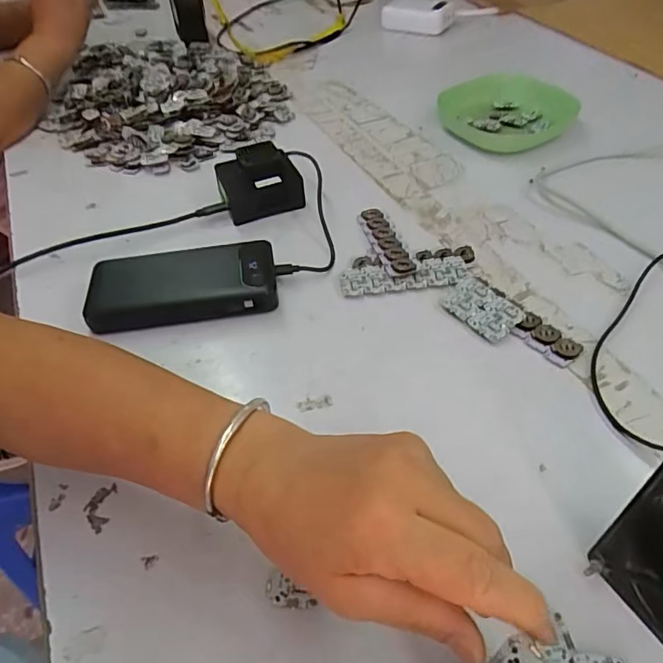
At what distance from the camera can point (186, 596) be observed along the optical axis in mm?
296

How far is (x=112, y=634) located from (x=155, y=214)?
15.39 inches

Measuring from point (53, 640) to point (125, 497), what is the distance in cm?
8.4

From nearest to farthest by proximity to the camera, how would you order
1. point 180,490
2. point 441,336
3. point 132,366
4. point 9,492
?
point 180,490 < point 132,366 < point 441,336 < point 9,492

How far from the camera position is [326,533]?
19.6 centimetres

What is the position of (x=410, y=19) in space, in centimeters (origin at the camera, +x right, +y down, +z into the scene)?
(12.8, -51.3, 87.8)

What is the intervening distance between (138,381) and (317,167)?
0.340 metres

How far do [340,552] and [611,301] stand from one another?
13.58 inches

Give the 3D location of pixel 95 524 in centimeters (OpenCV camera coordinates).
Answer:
(-14.7, 12.0, 32.6)

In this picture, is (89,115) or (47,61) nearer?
(89,115)

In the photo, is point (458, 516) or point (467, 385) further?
point (467, 385)

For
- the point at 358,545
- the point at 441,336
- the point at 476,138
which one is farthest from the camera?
the point at 476,138

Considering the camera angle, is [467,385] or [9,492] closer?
[467,385]

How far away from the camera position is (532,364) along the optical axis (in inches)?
15.58

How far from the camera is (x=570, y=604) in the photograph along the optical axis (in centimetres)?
28.3

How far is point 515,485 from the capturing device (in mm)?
330

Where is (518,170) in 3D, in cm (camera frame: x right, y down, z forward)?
(19.9, -17.2, 57.3)

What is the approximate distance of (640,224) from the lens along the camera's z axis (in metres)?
0.493

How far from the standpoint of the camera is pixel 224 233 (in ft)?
1.712

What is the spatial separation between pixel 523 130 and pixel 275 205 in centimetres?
31.7

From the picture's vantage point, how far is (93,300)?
16.63 inches

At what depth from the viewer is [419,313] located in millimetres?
431

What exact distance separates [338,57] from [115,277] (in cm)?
56.9
